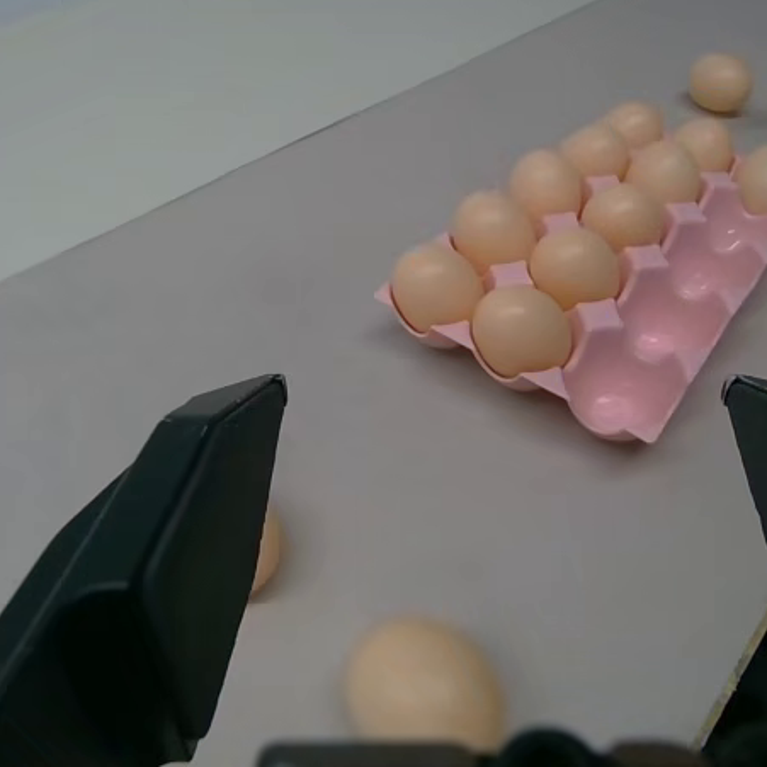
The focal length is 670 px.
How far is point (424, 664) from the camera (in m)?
0.176
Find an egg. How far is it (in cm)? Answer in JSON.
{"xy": [420, 682], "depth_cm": 17.4}
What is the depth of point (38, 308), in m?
0.317
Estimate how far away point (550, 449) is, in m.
0.265
